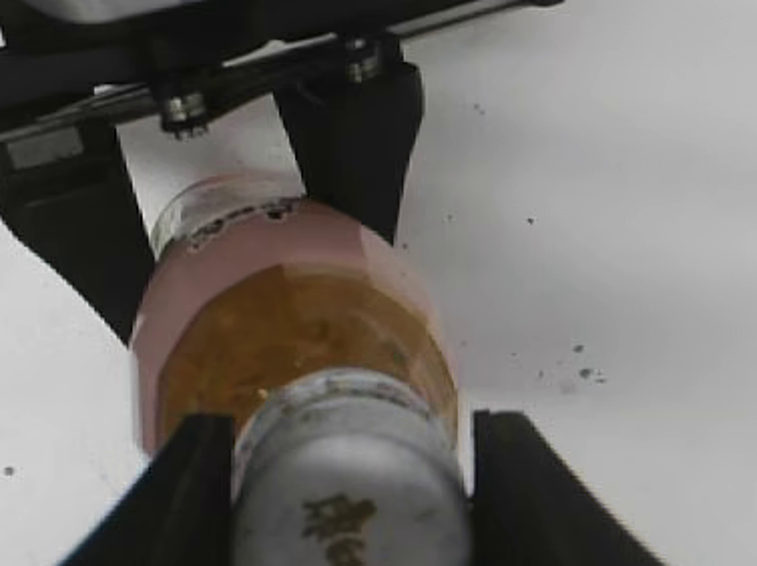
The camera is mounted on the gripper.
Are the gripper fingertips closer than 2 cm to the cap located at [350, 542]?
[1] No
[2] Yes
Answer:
[2] Yes
